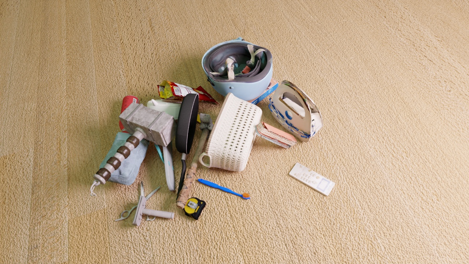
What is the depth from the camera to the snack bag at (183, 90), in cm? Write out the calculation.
Edges: (158, 92), (213, 98)
Actual size across the view: about 20.2 cm
Size in the image = sqrt((213 - 158)^2 + (98 - 92)^2) = 55 px
Focal length: about 340 px
Distance from the camera = focal length * actual size / size in the image = 340 * 20.2 / 55 = 124.9 cm
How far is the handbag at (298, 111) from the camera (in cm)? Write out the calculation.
Edges: (274, 91), (318, 131)
Actual size across the view: about 19.3 cm
Size in the image = sqrt((318 - 274)^2 + (131 - 91)^2) = 59 px
Distance from the camera = focal length * actual size / size in the image = 340 * 19.3 / 59 = 111.2 cm
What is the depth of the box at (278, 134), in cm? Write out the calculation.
Edges: (255, 126), (294, 144)
Actual size across the view: about 13.6 cm
Size in the image = sqrt((294 - 255)^2 + (144 - 126)^2) = 43 px
Distance from the camera = focal length * actual size / size in the image = 340 * 13.6 / 43 = 107.5 cm
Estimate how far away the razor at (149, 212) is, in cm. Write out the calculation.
Edges: (134, 216), (174, 216)
Actual size across the view: about 12.2 cm
Size in the image = 174 - 134 = 40 px
Distance from the camera = focal length * actual size / size in the image = 340 * 12.2 / 40 = 103.7 cm
